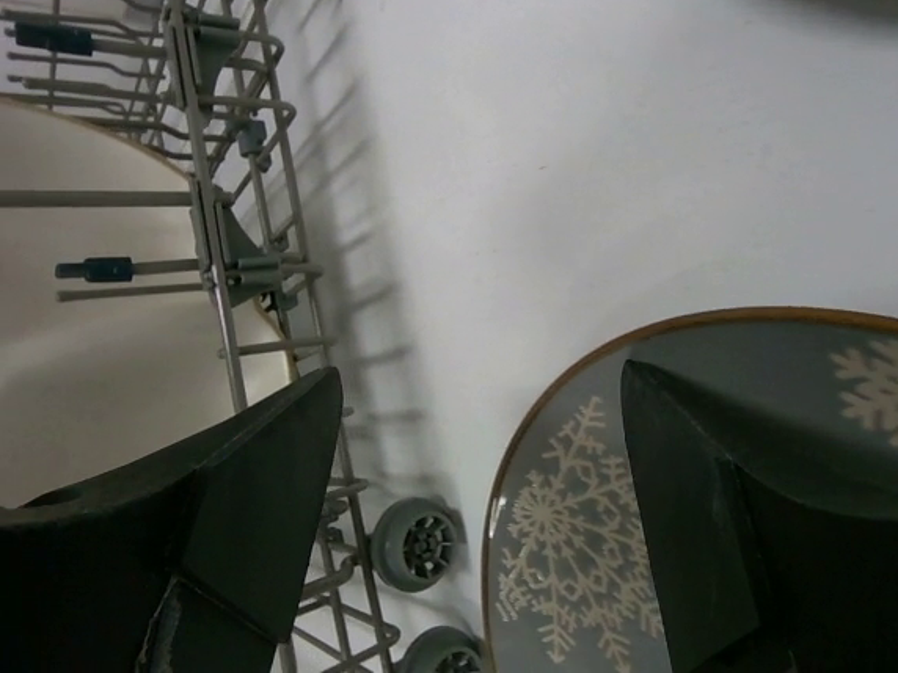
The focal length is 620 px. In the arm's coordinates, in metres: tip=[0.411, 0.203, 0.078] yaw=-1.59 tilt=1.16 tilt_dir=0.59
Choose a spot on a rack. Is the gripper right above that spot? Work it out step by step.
Rack: pixel (170, 41)
Going straight down, the gripper lands at: (571, 370)
Offset right in the picture ≈ -0.133 m
Offset up in the picture ≈ 0.113 m
Picture right, in the arm's axes = (cos(yaw), sin(yaw)) = (cos(-1.59), sin(-1.59)) = (-0.019, -1.000)
Picture up, in the arm's axes = (-sin(yaw), cos(yaw)) = (1.000, -0.019)
Move = offset right × picture right + offset up × picture up = -0.133 × (-0.019, -1.000) + 0.113 × (1.000, -0.019) = (0.116, 0.131) m
New position = tip + move = (0.411, 0.203) + (0.116, 0.131) = (0.527, 0.334) m
Length of the move = √(0.116² + 0.131²) = 0.175 m
Lined up (within 0.02 m)? 0.175 ≥ 0.02, so no
